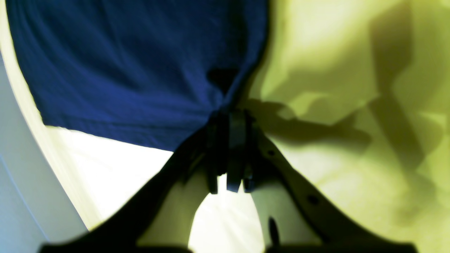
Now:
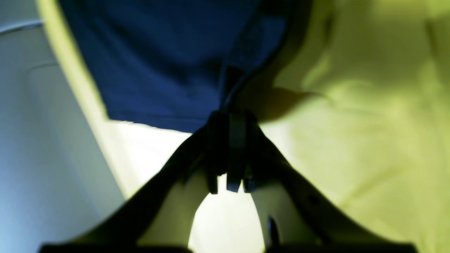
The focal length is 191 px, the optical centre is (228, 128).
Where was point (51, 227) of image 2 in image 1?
out of view
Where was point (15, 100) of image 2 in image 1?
out of view
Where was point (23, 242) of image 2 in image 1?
out of view
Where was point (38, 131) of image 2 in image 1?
out of view
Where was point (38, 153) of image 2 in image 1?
out of view
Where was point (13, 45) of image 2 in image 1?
out of view
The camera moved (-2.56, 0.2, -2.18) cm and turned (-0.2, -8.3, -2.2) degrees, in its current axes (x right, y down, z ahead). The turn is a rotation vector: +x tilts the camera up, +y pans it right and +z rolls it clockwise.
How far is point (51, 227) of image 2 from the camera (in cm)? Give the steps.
Match in image 1: out of view, so can't triangulate
Depth by eye ≈ 55.5 cm
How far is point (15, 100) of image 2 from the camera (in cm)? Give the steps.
Match in image 1: out of view, so can't triangulate
Depth by eye ≈ 46.7 cm
